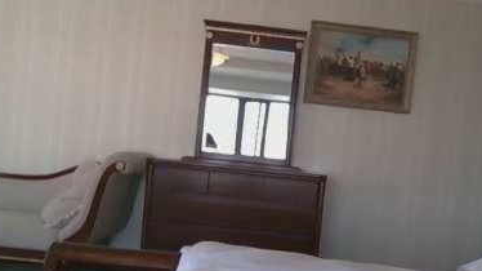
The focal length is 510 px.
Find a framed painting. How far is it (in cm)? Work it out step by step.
Location: (358, 66)
Edges: (306, 61), (413, 73)
Apparent size = √((413 - 306)² + (73 - 61)²) = 108 px
Actual size ≈ 80.5 cm
Distance from the camera = focal length × actual size / apparent size = 510 × 80.5 / 108 = 380.1 cm
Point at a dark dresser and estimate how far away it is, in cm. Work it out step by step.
Location: (218, 201)
Edges: (144, 204), (322, 209)
Apparent size = √((322 - 144)² + (209 - 204)²) = 178 px
Actual size ≈ 114.8 cm
Distance from the camera = focal length × actual size / apparent size = 510 × 114.8 / 178 = 328.9 cm
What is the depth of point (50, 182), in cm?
356.7
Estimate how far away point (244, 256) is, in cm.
167.7
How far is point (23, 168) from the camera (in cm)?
365.2
